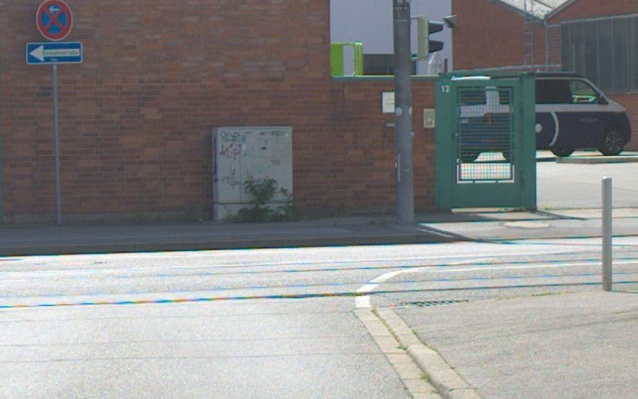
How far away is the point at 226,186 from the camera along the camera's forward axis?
3728 cm

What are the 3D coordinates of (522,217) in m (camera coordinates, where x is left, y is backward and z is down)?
(-2.98, -37.24, 0.25)

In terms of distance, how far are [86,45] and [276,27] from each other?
2950 millimetres

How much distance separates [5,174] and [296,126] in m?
4.30

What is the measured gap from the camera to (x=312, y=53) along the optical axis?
37516 mm

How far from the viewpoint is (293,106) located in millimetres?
37509

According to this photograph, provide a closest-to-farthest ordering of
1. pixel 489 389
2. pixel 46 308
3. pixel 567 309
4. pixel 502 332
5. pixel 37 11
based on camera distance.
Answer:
pixel 489 389, pixel 502 332, pixel 567 309, pixel 46 308, pixel 37 11

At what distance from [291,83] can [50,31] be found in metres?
3.67

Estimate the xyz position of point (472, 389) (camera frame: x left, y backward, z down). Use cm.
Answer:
(-84, -1391, 103)

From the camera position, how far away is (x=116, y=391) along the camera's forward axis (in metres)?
14.1

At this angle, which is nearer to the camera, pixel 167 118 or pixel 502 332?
pixel 502 332

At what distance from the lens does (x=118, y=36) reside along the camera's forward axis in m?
36.8

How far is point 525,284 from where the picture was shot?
72.7 feet

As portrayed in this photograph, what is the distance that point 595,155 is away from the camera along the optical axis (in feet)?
177

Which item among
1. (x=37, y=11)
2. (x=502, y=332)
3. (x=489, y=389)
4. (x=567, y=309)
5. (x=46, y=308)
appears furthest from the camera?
(x=37, y=11)

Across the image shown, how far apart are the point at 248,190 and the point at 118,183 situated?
6.20 feet

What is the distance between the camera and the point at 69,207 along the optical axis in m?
36.7

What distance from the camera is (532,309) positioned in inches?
748

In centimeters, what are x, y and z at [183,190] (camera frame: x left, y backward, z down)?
(198, -3711, -13)

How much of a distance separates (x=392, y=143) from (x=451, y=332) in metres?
20.4

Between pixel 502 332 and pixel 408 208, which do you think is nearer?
pixel 502 332

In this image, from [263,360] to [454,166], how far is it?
22347 millimetres
